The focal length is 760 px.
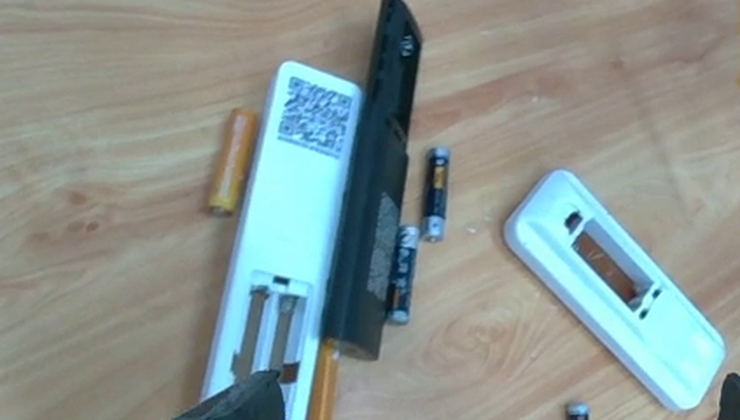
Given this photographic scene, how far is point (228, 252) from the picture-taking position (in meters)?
0.307

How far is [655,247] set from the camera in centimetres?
38.2

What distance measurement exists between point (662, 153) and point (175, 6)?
0.251m

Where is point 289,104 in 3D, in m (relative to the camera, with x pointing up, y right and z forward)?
(0.040, -0.030, 0.311)

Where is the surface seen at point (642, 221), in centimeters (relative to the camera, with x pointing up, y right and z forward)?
(-0.5, 14.4, 38.4)

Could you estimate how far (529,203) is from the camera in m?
0.343

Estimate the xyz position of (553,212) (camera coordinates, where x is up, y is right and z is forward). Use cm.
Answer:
(-0.1, 8.4, 34.0)

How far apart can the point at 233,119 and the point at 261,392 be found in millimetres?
199

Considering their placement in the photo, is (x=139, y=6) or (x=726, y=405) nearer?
(x=726, y=405)

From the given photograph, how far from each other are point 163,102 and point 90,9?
1.67 inches

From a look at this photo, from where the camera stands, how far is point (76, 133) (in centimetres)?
30.2

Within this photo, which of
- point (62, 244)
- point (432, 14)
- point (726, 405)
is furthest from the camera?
point (432, 14)

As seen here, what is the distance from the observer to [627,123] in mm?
400

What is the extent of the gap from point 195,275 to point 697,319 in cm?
23.3

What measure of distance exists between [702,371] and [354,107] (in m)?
0.207

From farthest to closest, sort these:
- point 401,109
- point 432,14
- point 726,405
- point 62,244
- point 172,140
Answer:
1. point 432,14
2. point 401,109
3. point 172,140
4. point 62,244
5. point 726,405

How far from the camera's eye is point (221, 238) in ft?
1.008

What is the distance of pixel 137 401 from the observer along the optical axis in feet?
0.917

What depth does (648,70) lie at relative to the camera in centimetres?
41.7

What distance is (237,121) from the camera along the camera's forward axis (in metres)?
0.319

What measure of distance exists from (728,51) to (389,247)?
27.7cm

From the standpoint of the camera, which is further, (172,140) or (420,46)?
(420,46)

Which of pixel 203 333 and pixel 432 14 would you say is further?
pixel 432 14
